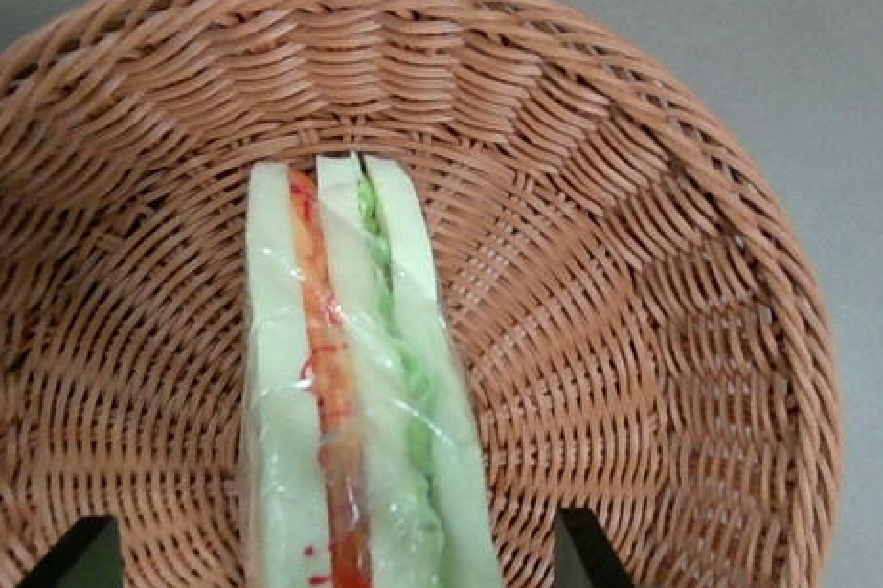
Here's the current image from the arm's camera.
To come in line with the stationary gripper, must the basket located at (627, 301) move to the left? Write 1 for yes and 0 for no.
1
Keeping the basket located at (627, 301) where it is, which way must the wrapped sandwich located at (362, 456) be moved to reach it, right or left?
right
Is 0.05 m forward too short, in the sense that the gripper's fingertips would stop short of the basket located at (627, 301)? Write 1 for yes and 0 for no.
1
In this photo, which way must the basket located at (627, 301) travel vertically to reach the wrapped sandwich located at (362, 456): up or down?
down
